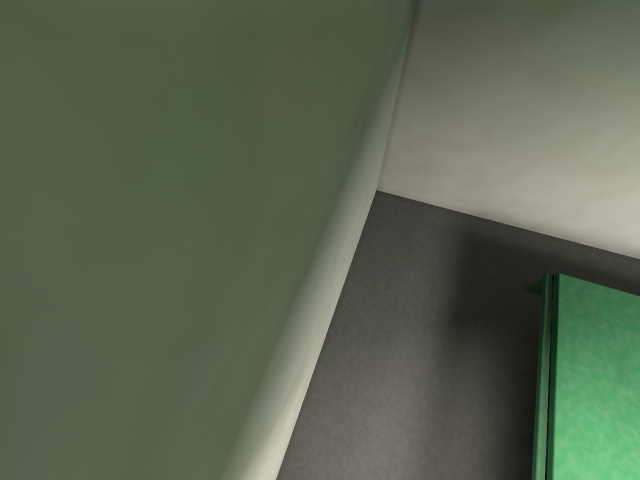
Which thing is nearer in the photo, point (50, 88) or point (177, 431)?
point (50, 88)

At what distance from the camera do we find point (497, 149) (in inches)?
84.63

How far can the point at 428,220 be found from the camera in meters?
2.98

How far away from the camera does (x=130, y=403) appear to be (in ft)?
0.95

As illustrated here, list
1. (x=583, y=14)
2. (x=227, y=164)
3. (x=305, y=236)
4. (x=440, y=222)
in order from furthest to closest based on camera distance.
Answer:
(x=440, y=222) > (x=583, y=14) > (x=305, y=236) > (x=227, y=164)

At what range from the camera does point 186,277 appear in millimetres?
316

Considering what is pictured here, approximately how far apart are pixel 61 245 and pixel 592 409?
251.4 cm

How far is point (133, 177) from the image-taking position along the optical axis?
0.21 m

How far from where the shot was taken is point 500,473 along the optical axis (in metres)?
2.05

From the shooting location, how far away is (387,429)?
221.8cm

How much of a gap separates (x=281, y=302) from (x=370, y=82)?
2.790 ft

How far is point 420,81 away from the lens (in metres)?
1.90

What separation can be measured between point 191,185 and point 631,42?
223.8 centimetres

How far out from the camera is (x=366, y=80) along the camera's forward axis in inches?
35.98

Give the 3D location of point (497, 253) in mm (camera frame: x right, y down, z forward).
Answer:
(1849, 141, 2770)

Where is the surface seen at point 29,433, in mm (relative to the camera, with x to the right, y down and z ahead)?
(-216, 144, 198)

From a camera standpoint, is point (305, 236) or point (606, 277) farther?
point (606, 277)

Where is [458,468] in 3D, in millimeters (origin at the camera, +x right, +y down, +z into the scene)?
(1085, 1790, 2083)

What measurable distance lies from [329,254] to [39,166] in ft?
3.78

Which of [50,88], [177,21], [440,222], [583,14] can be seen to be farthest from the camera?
[440,222]

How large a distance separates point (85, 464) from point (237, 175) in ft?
1.11

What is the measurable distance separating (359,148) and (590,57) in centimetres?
146.0
